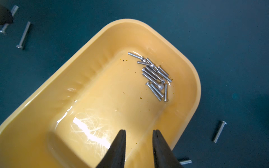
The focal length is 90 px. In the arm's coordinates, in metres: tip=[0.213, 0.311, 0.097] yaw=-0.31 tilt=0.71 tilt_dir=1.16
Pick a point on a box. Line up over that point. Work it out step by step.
Box: at (112, 84)
Going straight down, the gripper lands at: (131, 123)
Error right in the picture ≈ -0.040 m
Error up in the picture ≈ 0.069 m
Picture right, in the arm's axes = (cos(yaw), sin(yaw)) = (cos(-0.31), sin(-0.31)) = (0.952, -0.305)
Picture up, in the arm's axes = (-sin(yaw), cos(yaw)) = (0.305, 0.952)
Move = error right * picture right + error up * picture up = -0.040 * (0.952, -0.305) + 0.069 * (0.305, 0.952) = (-0.017, 0.078) m
Target = tip + move = (0.213, 0.311) + (-0.017, 0.078) = (0.196, 0.389) m
Length of the move = sqrt((-0.017)^2 + 0.078^2) = 0.080 m
Lined up before moving (within 0.02 m)? 0.080 >= 0.02, so no
